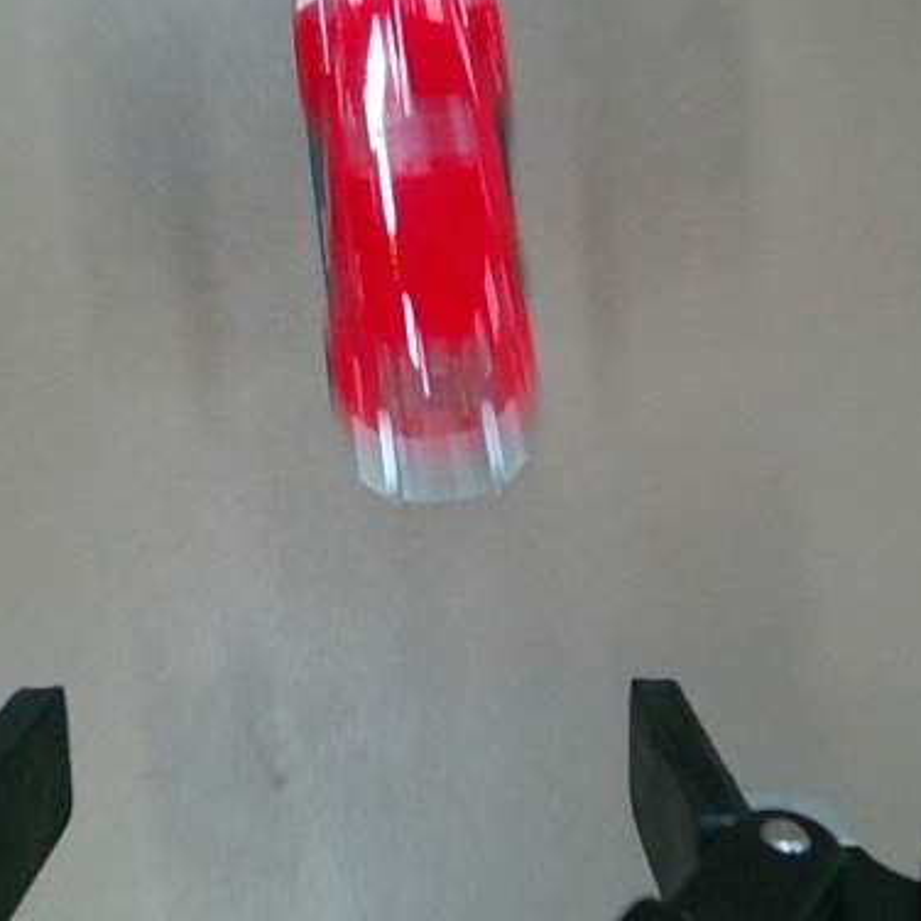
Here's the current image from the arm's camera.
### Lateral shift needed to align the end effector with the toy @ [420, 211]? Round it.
right: 1 centimeter

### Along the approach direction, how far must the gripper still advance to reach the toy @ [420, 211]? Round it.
2 centimeters

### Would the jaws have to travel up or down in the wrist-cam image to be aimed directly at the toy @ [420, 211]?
up

